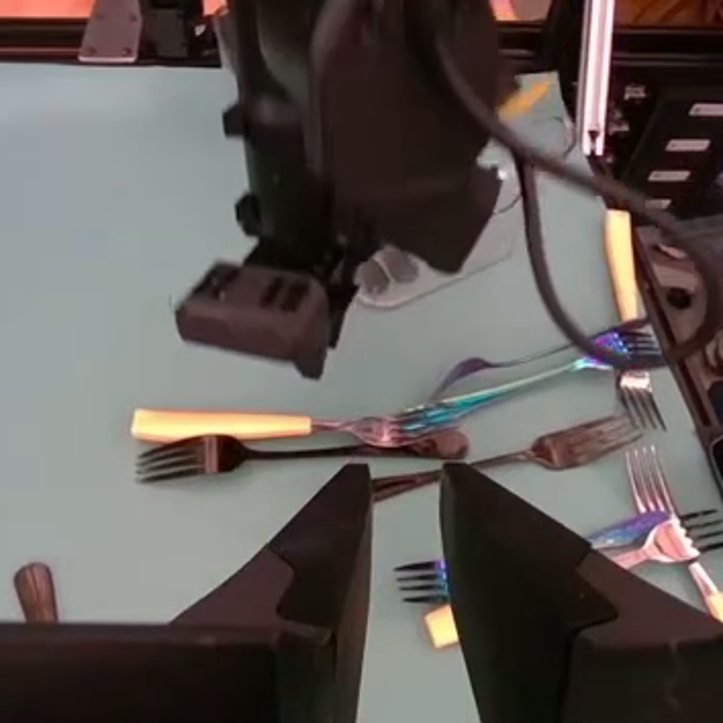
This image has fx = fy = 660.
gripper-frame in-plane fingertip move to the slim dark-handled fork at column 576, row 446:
139 mm right; 132 mm down.
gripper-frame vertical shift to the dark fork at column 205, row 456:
126 mm down.
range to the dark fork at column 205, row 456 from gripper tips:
302 mm.
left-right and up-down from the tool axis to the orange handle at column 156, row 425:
124 mm left; 112 mm down.
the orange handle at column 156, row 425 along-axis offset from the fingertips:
272 mm.
